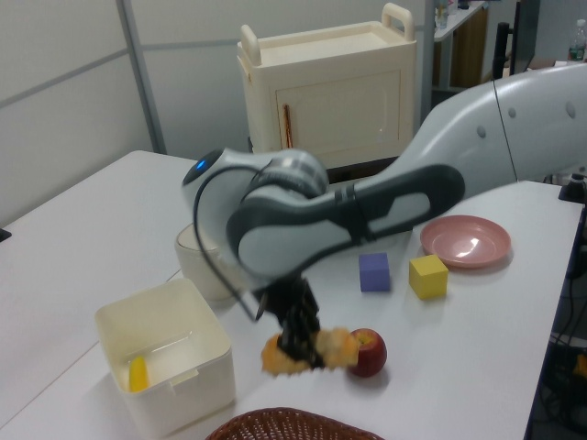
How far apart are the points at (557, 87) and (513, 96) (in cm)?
4.0
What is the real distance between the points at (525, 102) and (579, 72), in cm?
5.8
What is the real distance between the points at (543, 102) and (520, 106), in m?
0.021
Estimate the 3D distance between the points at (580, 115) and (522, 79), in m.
0.068
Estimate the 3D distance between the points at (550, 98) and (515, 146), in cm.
5.4
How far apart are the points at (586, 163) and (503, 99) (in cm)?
11.5
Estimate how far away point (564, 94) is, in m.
0.532
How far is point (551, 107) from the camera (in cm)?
53.4
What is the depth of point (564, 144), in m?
0.540
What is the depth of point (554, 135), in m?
0.537
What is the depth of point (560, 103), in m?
0.532
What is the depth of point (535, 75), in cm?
55.9
